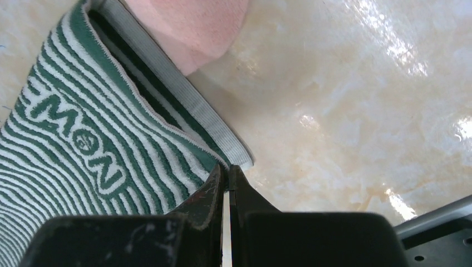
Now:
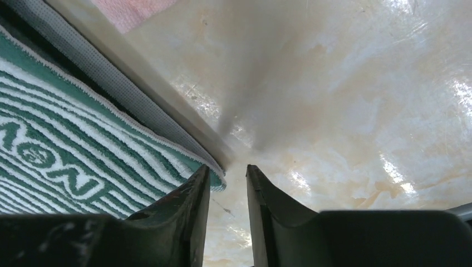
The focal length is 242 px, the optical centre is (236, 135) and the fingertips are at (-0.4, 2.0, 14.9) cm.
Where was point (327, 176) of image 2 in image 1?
[327, 182]
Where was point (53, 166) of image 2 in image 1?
[95, 153]
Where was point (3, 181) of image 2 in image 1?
[53, 167]
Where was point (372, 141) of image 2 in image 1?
[359, 152]
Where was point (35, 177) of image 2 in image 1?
[79, 165]
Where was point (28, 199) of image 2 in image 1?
[66, 189]
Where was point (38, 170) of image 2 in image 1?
[83, 157]
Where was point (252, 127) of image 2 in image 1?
[269, 142]
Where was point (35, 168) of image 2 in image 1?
[81, 155]
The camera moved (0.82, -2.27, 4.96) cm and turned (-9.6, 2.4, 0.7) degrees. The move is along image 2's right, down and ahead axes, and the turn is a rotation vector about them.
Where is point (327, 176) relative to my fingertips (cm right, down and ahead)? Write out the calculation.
In image 1: (327, 182)
Lens distortion: small
Corrected for the turn = (327, 182) rotated by (9.6, -2.4, -0.7) degrees = (314, 139)
Parallax in y = 139 − 176 = -37 px
Pixels from centre = 139 − 135 = 4 px
Depth = (focal length × move down − pixels from centre × move ahead) ÷ parallax = (242 × (-2.27) − 4 × 4.96) ÷ (-37) = (-549.34 − 19.84) ÷ (-37) = -569.18 ÷ (-37) = 15.4 cm
Right of the camera = (x − centre x) × depth ÷ focal length = (327 − 236) × 15.4 ÷ 242 = 5.8 cm
Down from the camera = (y − centre y) × depth ÷ focal length = (176 − 135) × 15.4 ÷ 242 = 2.6 cm
From the fingertips = (right, down, depth) − fingertips = (5.8, 2.6, 15.4) − (-0.4, 2.0, 14.9) = (6.2, 0.6, 0.5) cm
Would the fingertips close on that exact spot? no
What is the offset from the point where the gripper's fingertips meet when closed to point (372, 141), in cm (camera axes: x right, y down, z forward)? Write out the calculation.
In image 1: (359, 152)
Lens distortion: small
Corrected for the turn = (359, 152) rotated by (9.6, -2.4, -0.7) degrees = (347, 110)
Parallax in y = 110 − 141 = -31 px
Pixels from centre = 110 − 135 = -25 px
Depth = (focal length × move down − pixels from centre × move ahead) ÷ parallax = (242 × (-2.27) − (-25) × 4.96) ÷ (-31) = (-549.34 − (-124)) ÷ (-31) = -425.34 ÷ (-31) = 13.7 cm
Right of the camera = (x − centre x) × depth ÷ focal length = (372 − 236) × 13.7 ÷ 242 = 7.7 cm
Down from the camera = (y − centre y) × depth ÷ focal length = (141 − 135) × 13.7 ÷ 242 = 0.3 cm
From the fingertips = (right, down, depth) − fingertips = (7.7, 0.3, 13.7) − (-0.4, 2.0, 14.9) = (8.1, -1.7, -1.2) cm
Would the fingertips close on that exact spot? no
